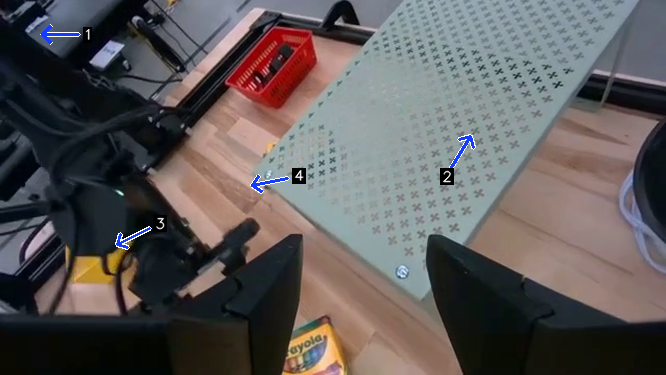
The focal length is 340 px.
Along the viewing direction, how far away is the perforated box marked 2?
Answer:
around 27.3cm
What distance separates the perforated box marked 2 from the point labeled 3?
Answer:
around 31.8cm
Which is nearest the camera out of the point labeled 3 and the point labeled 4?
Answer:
the point labeled 3
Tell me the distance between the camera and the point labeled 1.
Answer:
around 103.3cm
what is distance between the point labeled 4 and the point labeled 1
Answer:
around 101.0cm
